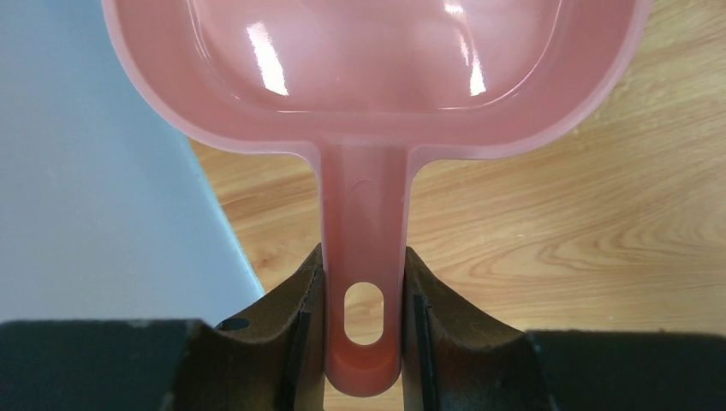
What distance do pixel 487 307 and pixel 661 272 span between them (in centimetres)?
9.8

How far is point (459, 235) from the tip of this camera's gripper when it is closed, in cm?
10.4

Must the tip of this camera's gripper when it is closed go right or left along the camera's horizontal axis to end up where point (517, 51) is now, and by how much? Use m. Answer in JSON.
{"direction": "right", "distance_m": 0.048}

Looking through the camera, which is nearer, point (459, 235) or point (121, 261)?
point (459, 235)

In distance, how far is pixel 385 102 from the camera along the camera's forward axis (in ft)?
0.40

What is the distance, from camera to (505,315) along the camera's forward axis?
24.4cm

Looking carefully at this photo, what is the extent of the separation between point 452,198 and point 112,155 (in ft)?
0.84

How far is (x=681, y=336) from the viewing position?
3.4 cm

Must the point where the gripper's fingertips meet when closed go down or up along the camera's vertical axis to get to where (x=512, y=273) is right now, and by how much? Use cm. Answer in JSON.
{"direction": "down", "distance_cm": 2.3}

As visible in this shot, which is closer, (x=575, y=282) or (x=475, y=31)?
(x=475, y=31)

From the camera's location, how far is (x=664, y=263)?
0.20 m

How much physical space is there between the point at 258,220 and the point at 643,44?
0.859ft

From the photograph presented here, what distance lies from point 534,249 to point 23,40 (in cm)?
36.3

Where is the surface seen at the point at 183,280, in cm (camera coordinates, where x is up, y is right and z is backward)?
(-6.0, -15.7, -31.0)

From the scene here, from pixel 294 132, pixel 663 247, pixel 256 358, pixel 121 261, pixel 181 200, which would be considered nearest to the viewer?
pixel 256 358

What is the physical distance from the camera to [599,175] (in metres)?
0.19

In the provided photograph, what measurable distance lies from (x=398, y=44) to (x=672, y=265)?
19.2 centimetres

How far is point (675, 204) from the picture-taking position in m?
0.19

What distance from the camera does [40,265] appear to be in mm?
233

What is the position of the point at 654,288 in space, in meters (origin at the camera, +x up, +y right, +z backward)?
(-0.044, 0.159, -0.204)

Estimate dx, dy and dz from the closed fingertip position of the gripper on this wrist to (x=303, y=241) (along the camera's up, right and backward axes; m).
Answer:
(-0.007, -0.049, -0.134)

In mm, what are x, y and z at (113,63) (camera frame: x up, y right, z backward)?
(117, -205, -294)

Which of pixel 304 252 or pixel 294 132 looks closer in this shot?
pixel 294 132

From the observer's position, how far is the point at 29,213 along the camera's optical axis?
9.19 inches

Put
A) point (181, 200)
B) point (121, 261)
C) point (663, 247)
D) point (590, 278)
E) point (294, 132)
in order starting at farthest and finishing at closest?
point (181, 200) → point (121, 261) → point (590, 278) → point (663, 247) → point (294, 132)

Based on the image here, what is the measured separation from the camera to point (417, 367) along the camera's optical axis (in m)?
0.09

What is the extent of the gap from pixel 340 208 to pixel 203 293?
0.27m
